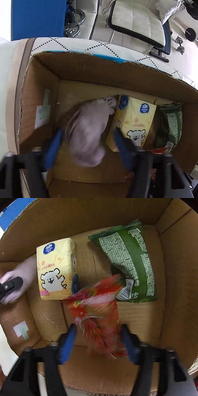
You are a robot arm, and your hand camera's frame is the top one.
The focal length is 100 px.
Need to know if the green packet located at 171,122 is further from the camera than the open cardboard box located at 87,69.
Yes

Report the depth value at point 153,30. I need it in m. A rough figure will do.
0.53 meters

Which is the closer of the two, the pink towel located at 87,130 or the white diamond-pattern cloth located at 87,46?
The pink towel

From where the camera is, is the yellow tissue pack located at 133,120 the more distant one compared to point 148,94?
No

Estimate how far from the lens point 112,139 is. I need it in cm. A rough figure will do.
16 centimeters

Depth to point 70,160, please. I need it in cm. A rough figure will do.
18 centimeters

